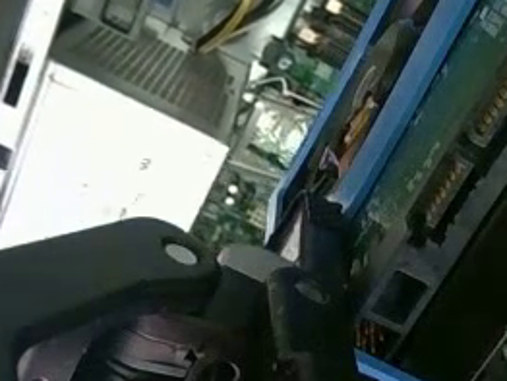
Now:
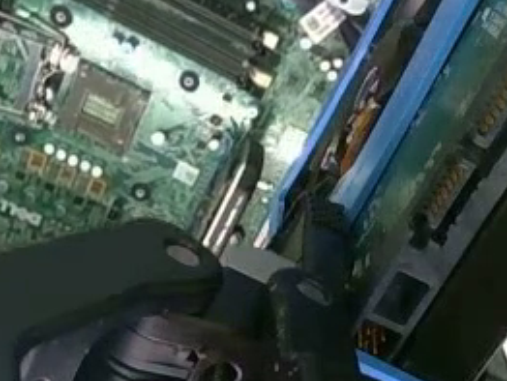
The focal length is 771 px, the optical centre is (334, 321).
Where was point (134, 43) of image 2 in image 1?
hidden
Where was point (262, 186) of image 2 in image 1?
hidden
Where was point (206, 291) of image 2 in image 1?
on the gripper
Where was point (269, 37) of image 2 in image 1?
out of view
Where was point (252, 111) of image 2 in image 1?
hidden
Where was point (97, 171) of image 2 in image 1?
hidden
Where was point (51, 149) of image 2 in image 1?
hidden
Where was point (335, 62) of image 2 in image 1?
out of view
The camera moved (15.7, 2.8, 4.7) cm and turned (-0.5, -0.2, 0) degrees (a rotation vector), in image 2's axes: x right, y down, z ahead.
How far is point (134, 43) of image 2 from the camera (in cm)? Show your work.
In image 1: hidden, so can't triangulate
Estimated depth ≈ 41.6 cm
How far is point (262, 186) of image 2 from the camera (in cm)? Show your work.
In image 1: hidden, so can't triangulate
Estimated depth ≈ 46.0 cm
